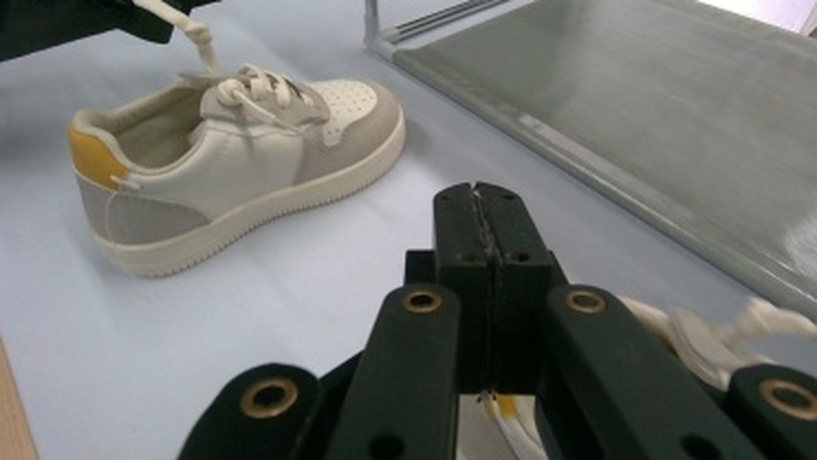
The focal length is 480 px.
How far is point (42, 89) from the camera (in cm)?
33.3
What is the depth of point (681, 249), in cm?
23.3
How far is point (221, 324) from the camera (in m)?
0.204
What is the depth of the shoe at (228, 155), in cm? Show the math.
Real span ≈ 9.8 cm
Endpoints: (185, 267), (261, 70)
Span in the image = √((261 − 185)² + (267 − 70)²) = 211 px
Distance = focal length × real span / span in the image = 480 × 9.8 / 211 = 22.3 cm
